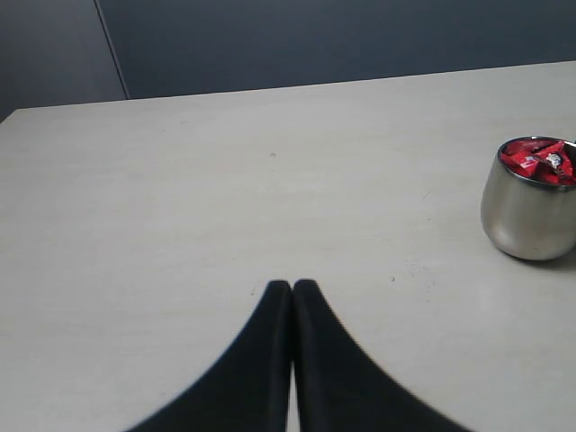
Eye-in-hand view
What distance separates the point at [70, 211] from the camera?
Options: 9.1 inches | 18.7 inches | 4.5 inches
18.7 inches

Estimate the real-world distance between the point at [96, 62] and the point at [92, 22].
Options: 3.0 inches | 14.1 inches | 6.5 inches
3.0 inches

From where this photo was taken, how far away is the point at [540, 22]?
Options: 101.6 inches | 60.3 inches | 21.2 inches | 35.8 inches
35.8 inches

Okay, how far behind the point at [118, 175] does the point at [378, 55] sit?
Options: 16.3 inches | 8.1 inches
16.3 inches

Looking at this photo, what's the depth of the point at [96, 62]?
Options: 36.4 inches | 17.0 inches
36.4 inches

